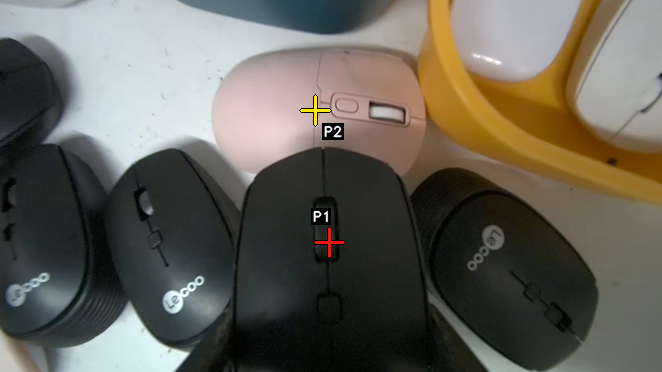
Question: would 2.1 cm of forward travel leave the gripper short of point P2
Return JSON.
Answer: {"estimate": true}

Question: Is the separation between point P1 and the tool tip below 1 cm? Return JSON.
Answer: {"estimate": false}

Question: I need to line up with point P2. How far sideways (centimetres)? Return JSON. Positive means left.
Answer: {"left_cm": 0.8}

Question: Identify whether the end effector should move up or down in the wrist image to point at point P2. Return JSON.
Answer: {"estimate": "up"}

